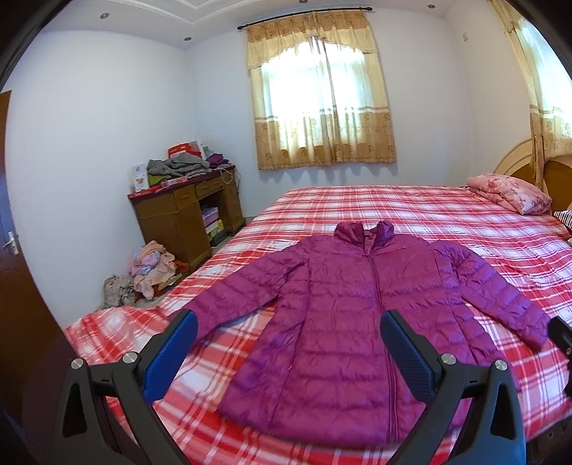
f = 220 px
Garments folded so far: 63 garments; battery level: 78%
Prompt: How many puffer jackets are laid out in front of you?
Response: One jacket

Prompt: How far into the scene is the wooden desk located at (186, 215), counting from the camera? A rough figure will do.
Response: roughly 1.8 metres

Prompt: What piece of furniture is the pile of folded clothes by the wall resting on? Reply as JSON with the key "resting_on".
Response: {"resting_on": "wooden desk"}

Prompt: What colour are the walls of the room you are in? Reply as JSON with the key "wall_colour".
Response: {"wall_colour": "white"}

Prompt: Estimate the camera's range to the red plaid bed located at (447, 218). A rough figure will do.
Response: roughly 0.7 metres

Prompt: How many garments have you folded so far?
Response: 63 garments

